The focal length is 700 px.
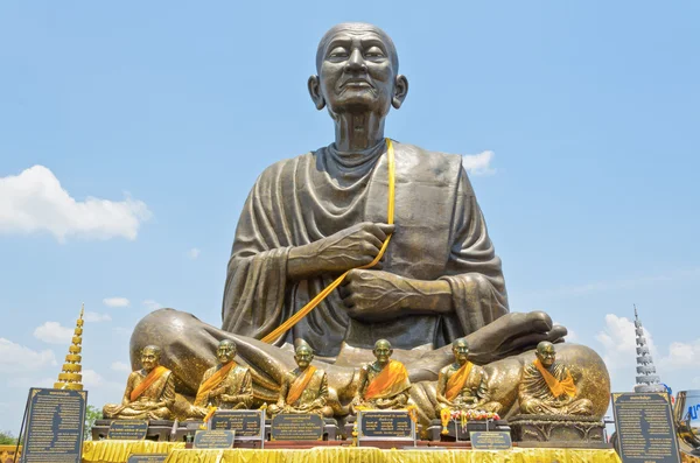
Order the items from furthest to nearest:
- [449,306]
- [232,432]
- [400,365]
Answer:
[449,306], [400,365], [232,432]

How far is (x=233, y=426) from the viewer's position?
6.46m

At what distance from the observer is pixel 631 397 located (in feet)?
21.6

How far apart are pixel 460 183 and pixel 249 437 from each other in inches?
224

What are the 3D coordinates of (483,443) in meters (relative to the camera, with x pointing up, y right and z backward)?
(-1.82, 1.15, -5.99)

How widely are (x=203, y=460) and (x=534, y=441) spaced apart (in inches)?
124

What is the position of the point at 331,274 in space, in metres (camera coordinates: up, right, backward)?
(-0.60, -0.25, -9.62)

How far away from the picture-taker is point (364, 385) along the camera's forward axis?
7613mm

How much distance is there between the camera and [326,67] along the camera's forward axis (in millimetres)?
10555

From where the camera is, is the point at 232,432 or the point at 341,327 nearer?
the point at 232,432

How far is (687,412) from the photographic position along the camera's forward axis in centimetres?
401

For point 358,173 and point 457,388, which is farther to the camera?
point 358,173

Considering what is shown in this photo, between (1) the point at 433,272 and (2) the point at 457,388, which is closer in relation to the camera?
(2) the point at 457,388

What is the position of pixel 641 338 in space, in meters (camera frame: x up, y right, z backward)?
(-5.00, 13.55, -32.44)

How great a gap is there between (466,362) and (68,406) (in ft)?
13.5

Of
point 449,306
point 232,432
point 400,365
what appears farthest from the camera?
point 449,306

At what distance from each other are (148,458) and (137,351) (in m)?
2.71

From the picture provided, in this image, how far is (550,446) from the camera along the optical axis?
661 centimetres

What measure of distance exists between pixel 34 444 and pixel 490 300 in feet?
19.1

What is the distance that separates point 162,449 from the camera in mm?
6578

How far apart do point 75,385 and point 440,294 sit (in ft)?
39.8

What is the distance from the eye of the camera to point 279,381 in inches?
332

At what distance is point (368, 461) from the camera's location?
219 inches
